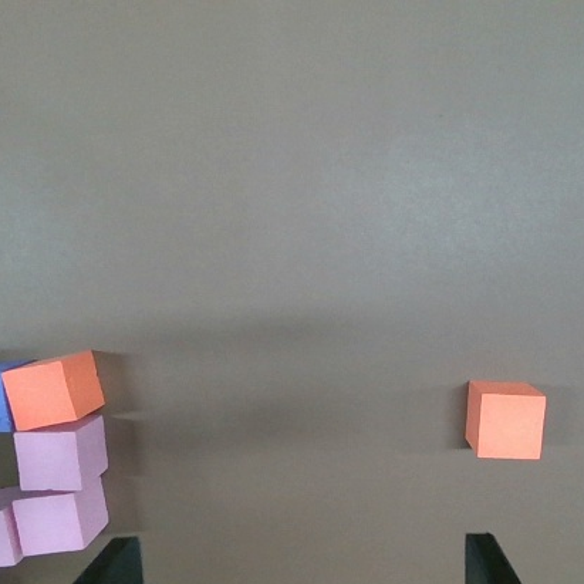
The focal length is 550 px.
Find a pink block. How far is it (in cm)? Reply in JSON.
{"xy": [56, 522], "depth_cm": 53.7}
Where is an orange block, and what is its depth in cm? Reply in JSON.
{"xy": [503, 429], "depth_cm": 51.0}
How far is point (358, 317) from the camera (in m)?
0.558
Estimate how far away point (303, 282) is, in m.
0.554
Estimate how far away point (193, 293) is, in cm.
55.9
